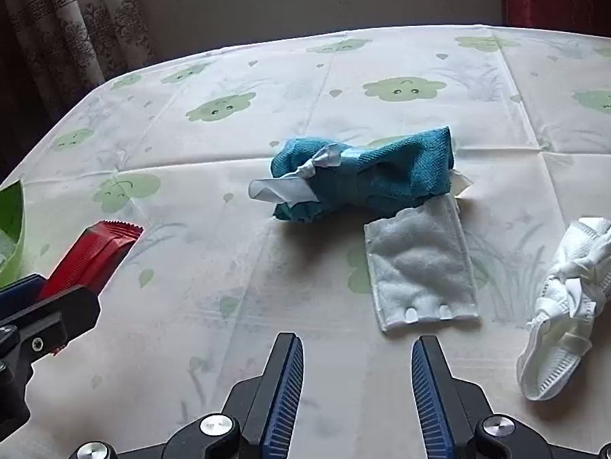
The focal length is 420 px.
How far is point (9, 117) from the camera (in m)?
0.792
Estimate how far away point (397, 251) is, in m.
0.199
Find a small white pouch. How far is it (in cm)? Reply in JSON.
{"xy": [419, 262], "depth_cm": 19.2}
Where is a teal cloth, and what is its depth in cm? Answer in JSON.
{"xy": [389, 179], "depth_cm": 21.1}
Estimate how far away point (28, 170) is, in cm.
36.7
